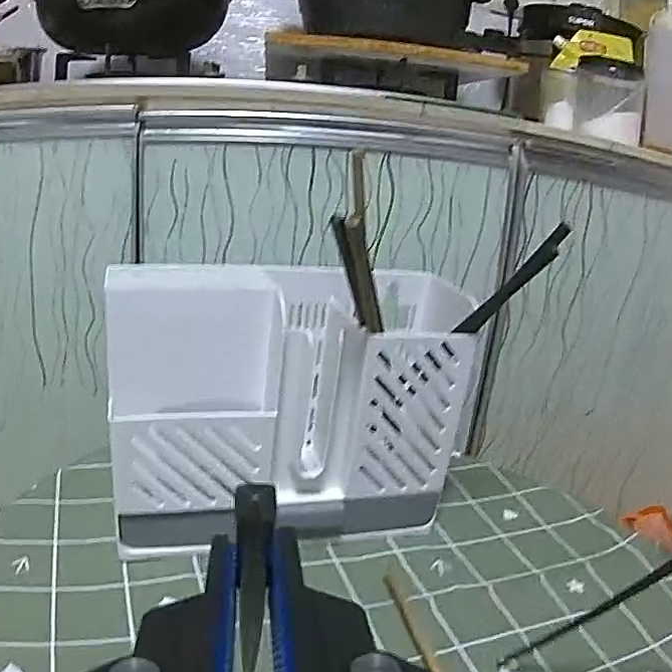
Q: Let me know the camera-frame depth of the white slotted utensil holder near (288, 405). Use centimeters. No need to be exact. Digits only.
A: 39
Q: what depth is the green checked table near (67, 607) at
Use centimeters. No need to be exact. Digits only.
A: 37
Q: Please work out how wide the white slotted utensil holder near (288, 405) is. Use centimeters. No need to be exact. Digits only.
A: 24
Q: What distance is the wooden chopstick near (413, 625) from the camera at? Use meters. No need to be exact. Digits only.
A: 0.36
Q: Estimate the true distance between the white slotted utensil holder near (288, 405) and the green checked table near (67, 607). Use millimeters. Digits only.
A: 191
